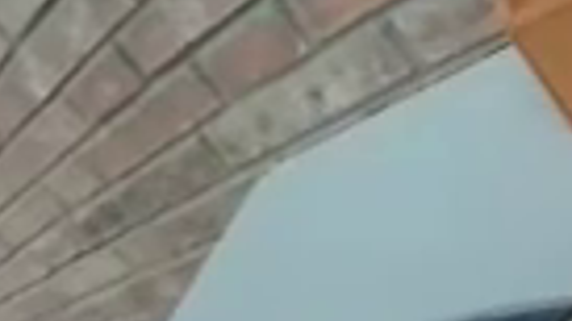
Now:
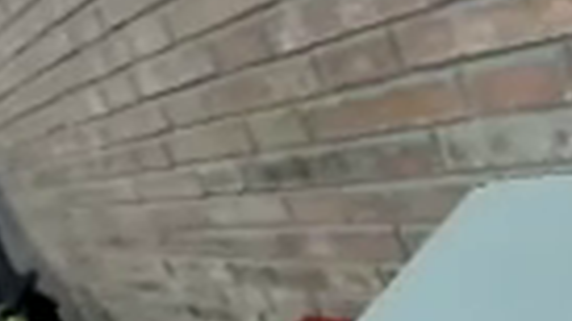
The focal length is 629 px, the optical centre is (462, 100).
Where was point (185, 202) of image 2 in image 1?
[40, 285]
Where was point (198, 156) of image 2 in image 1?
[26, 235]
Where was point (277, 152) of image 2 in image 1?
[85, 205]
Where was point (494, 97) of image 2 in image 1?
[237, 77]
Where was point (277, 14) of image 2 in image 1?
[19, 64]
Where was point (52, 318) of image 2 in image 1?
out of view
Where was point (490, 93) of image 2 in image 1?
[231, 74]
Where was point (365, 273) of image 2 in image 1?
hidden
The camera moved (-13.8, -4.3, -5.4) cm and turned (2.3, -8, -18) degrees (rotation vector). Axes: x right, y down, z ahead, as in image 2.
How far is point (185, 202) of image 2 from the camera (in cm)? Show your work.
In image 1: (40, 285)
Lens distortion: too large to triangulate
Depth by eye ≈ 101.0 cm
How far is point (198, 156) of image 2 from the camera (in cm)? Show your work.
In image 1: (26, 235)
Lens distortion: too large to triangulate
Depth by eye ≈ 92.2 cm
